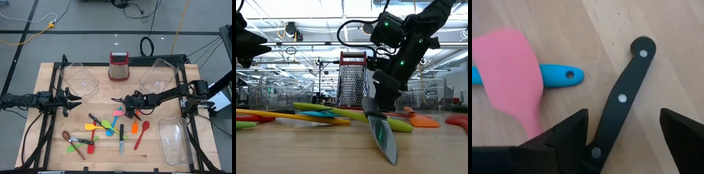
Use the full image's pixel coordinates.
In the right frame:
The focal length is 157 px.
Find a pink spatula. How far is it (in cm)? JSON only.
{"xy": [511, 72], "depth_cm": 10.8}
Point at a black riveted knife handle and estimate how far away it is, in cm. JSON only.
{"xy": [622, 96], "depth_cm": 10.7}
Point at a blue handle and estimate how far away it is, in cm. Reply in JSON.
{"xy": [562, 75], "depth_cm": 11.8}
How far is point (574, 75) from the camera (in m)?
0.12
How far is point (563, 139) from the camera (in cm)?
6.4
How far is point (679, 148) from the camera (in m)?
0.08
